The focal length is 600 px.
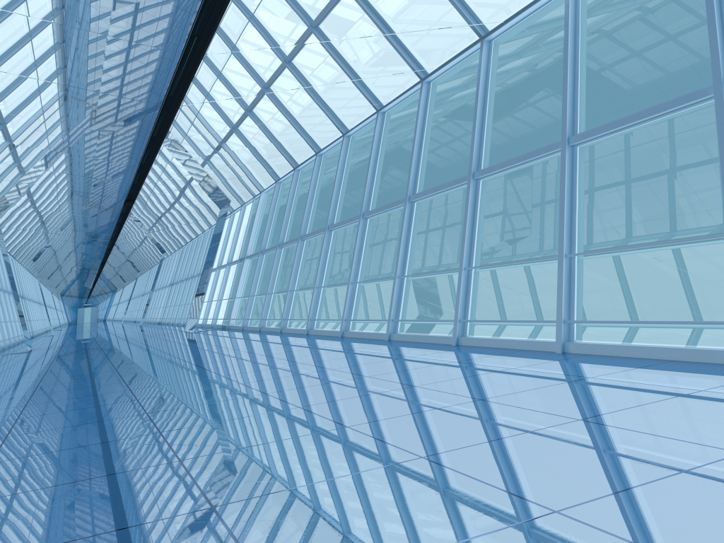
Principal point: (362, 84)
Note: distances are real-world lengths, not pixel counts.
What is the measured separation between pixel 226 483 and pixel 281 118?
28.1 feet

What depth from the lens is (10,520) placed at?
2598 millimetres

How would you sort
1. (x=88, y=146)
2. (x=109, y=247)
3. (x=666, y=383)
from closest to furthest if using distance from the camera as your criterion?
(x=666, y=383)
(x=88, y=146)
(x=109, y=247)

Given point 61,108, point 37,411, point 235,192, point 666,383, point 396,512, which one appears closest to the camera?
point 396,512

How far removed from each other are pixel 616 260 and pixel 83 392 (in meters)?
46.9

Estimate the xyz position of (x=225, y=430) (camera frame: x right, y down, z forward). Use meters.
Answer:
(-0.91, 2.30, 3.98)

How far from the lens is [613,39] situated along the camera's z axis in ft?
177

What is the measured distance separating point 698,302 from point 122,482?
2153 inches

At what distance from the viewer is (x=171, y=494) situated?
2736mm

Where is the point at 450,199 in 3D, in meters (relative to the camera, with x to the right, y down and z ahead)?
(5.87, 7.60, 39.89)

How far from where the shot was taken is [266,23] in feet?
21.7

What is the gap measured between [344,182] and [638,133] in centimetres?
2942

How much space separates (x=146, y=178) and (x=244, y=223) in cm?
887

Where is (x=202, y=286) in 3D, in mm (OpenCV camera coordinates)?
(-5652, 7151, 21219)

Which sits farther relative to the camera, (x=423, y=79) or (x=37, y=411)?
(x=423, y=79)

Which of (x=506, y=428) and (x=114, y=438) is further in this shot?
(x=114, y=438)

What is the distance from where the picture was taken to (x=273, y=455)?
10.6 feet

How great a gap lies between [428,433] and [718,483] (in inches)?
62.3

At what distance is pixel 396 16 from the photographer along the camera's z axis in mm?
7575

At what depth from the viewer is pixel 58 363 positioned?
38.3 feet

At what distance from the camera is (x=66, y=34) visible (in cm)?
670

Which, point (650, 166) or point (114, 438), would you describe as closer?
point (114, 438)

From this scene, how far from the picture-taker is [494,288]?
39417 mm
